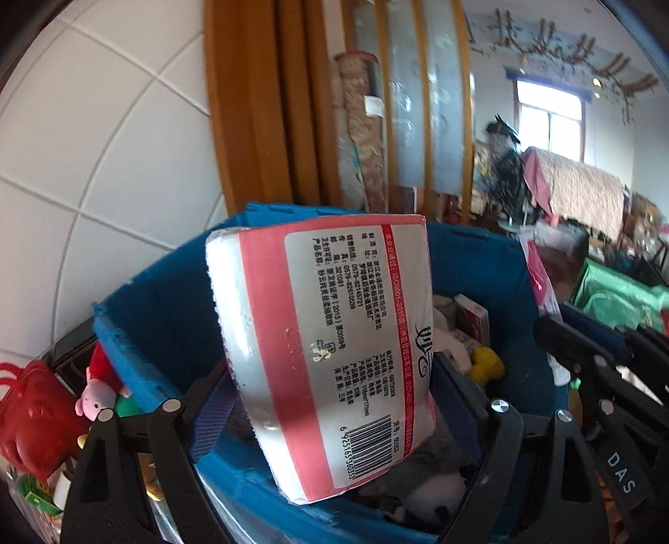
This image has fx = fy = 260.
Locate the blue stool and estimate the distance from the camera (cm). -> I can't see the blue stool here.
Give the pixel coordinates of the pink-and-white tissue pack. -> x=330, y=334
